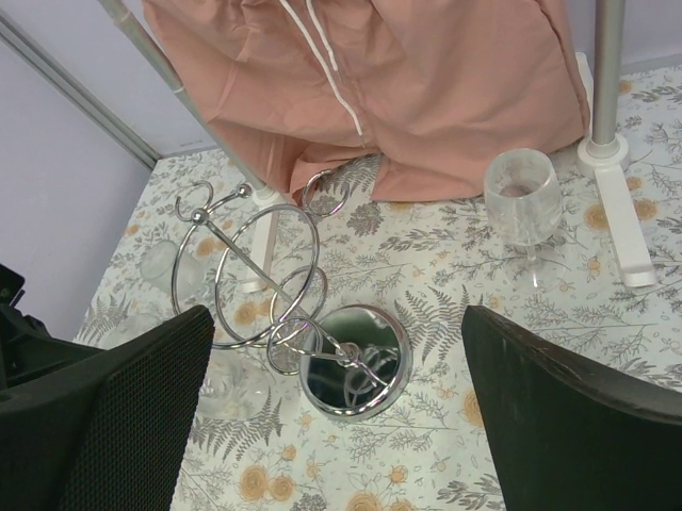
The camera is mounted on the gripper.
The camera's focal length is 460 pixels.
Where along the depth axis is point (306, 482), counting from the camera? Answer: Its depth is about 20.9 in.
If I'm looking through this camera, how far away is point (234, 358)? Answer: I'd say 26.1 in.
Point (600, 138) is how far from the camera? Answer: It's 21.3 in away.
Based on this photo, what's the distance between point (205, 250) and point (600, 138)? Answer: Looks like 24.5 in.
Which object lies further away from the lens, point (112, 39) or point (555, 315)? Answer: Farther: point (112, 39)
